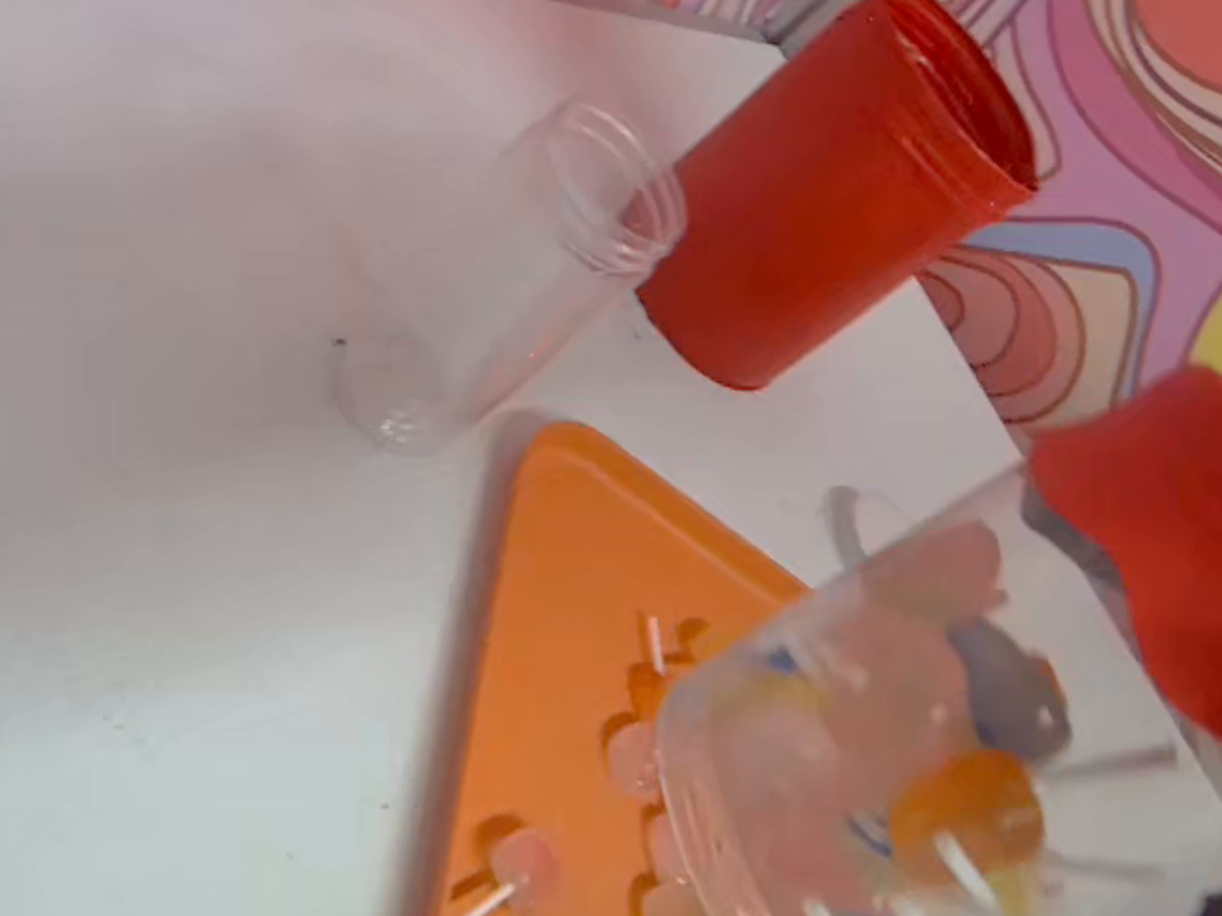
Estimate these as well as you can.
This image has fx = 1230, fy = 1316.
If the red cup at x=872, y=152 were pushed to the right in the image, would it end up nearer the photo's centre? No
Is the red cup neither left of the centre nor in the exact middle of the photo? Yes
